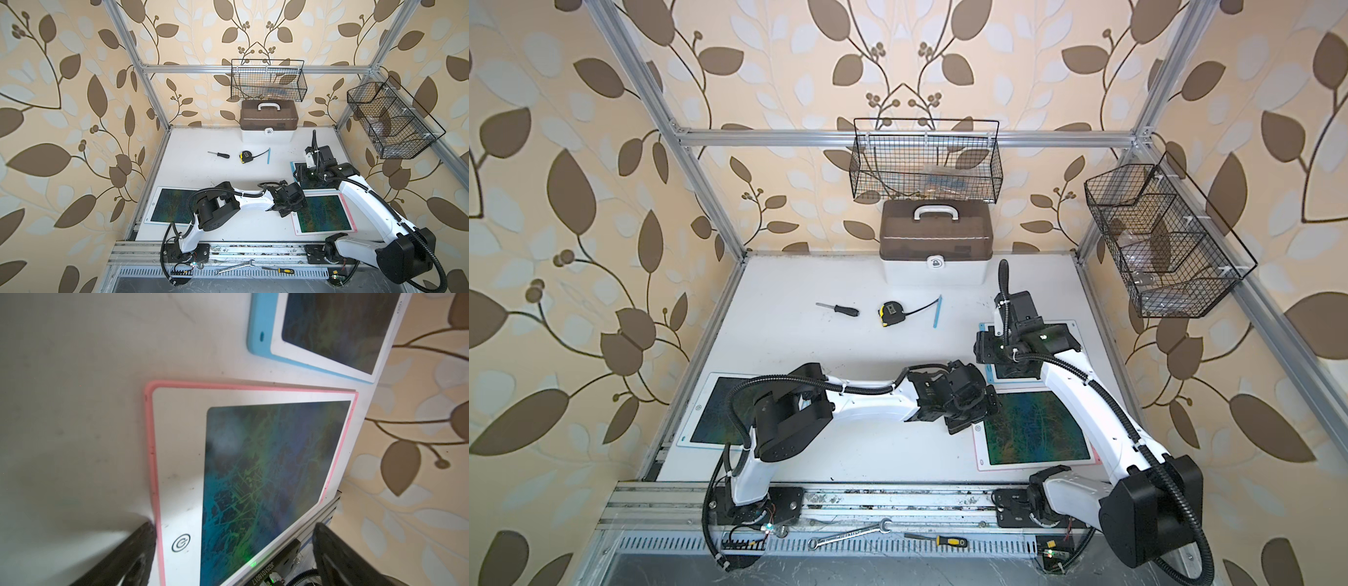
Input: How far ahead of the fingertips is the pink-framed writing tablet at column 266, row 470, measured along the gripper's pointing direction? A rough figure will do. Write numbers in words.
Output: Fifty-five millimetres.
Input: Tell me if the pink-framed writing tablet at column 266, row 470 is further right than the fingers.
Output: Yes.
